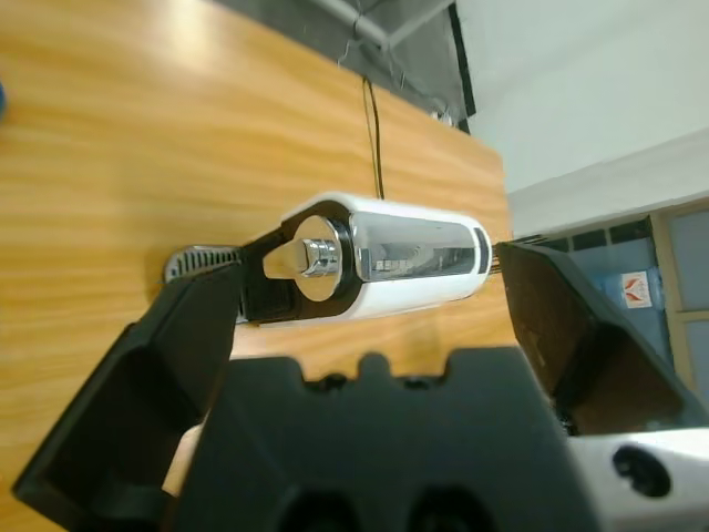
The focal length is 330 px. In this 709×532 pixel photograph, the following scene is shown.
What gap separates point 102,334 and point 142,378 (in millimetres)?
278

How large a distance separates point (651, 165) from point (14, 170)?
1.96 meters

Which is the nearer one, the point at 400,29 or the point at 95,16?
the point at 95,16

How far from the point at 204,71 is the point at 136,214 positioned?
19.9 cm

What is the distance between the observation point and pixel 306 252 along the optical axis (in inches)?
9.11

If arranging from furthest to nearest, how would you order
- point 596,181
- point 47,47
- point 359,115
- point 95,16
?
point 596,181 → point 359,115 → point 95,16 → point 47,47

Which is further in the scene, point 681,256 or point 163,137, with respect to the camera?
point 681,256

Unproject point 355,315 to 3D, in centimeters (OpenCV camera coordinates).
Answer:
(-0.5, 2.0, 24.0)

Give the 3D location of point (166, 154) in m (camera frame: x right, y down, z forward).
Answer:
(-0.205, -0.140, 0.345)

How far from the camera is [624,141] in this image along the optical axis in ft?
4.89

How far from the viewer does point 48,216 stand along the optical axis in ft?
0.89

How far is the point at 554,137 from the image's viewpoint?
1718mm

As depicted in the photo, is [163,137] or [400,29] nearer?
[163,137]

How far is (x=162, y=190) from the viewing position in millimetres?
337

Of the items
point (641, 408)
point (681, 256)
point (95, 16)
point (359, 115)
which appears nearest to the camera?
point (641, 408)

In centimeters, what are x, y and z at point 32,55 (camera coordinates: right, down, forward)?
(-29.2, -20.5, 27.4)

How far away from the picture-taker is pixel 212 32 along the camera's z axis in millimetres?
399

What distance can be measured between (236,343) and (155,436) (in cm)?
30.7

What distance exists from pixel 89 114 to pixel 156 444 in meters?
0.36

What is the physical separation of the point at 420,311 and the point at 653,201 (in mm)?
1411

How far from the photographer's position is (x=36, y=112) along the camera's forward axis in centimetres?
27.2

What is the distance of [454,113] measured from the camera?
2241 millimetres

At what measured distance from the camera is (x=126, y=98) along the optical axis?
0.33 m
